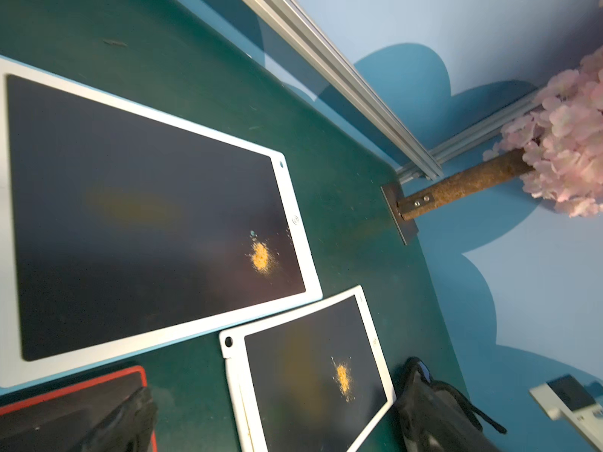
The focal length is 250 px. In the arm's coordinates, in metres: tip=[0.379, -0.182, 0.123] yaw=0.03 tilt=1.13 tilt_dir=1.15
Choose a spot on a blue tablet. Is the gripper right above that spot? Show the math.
Blue tablet: at (123, 232)
Spot straight below the gripper: (169, 383)
Offset right in the picture ~ -0.049 m
Offset up in the picture ~ 0.086 m
Picture right, in the arm's axes = (cos(yaw), sin(yaw)) = (cos(0.03), sin(0.03)) = (1.000, 0.030)
Picture up, in the arm's axes = (-sin(yaw), cos(yaw)) = (-0.030, 1.000)
Move = offset right * picture right + offset up * picture up = -0.049 * (1.000, 0.030) + 0.086 * (-0.030, 1.000) = (-0.052, 0.085) m
New position = tip + move = (0.379, -0.182) + (-0.052, 0.085) = (0.327, -0.097) m
Distance to move = sqrt((-0.052)**2 + 0.085**2) = 0.100 m
Lined up (within 0.02 m)? 0.100 >= 0.02, so no
